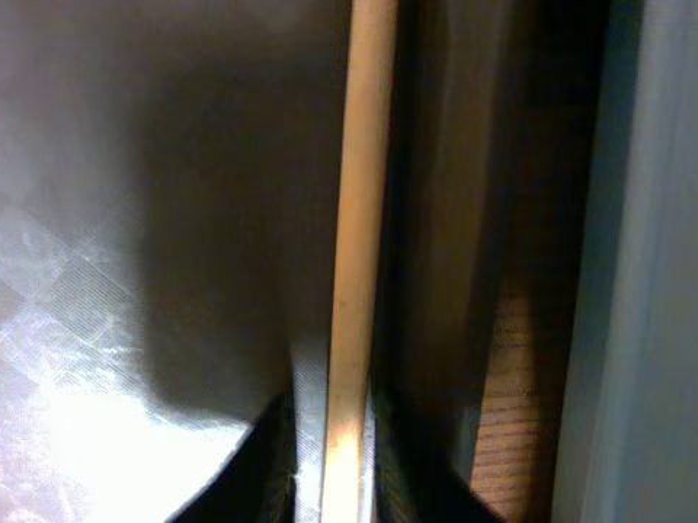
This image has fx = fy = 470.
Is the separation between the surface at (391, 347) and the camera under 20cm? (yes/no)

yes

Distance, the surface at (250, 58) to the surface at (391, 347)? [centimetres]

6cm

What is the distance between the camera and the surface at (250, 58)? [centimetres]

8cm

